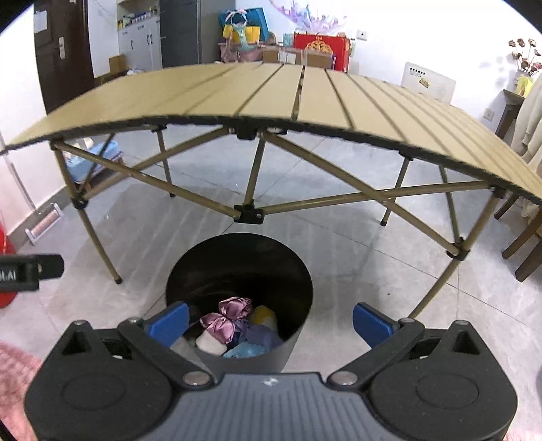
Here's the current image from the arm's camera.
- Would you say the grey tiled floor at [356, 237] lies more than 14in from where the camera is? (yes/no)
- Yes.
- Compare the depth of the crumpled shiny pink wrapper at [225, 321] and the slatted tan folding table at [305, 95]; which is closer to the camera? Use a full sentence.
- The nearer to the camera, of the crumpled shiny pink wrapper at [225, 321] and the slatted tan folding table at [305, 95], is the slatted tan folding table.
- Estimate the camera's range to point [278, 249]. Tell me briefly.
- The distance from the camera to point [278, 249] is 16.9in.
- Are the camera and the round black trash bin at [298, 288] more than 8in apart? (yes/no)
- Yes.
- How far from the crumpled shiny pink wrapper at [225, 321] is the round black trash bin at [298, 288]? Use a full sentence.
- A straight line from the round black trash bin at [298, 288] to the crumpled shiny pink wrapper at [225, 321] would be 6.8in long.
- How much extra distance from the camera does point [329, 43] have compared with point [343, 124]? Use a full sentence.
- Taking point [343, 124] as the reference, point [329, 43] is farther away by 41.6in.
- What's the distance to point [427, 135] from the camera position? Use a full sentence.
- From where the picture was taken, point [427, 135] is about 9.9in away.
